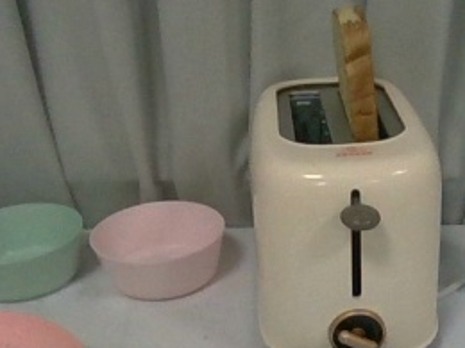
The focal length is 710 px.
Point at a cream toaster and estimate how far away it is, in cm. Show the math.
Position in the image: (344, 209)
Endpoints: (254, 219), (438, 216)
Apparent size = sqrt((438 - 254)**2 + (219 - 216)**2) = 184 px
True size ~ 12.5 cm
Distance = focal length * true size / apparent size = 710 * 12.5 / 184 = 48.2 cm
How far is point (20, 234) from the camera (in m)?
0.686
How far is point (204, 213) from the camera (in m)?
0.675
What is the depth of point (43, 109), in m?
0.669
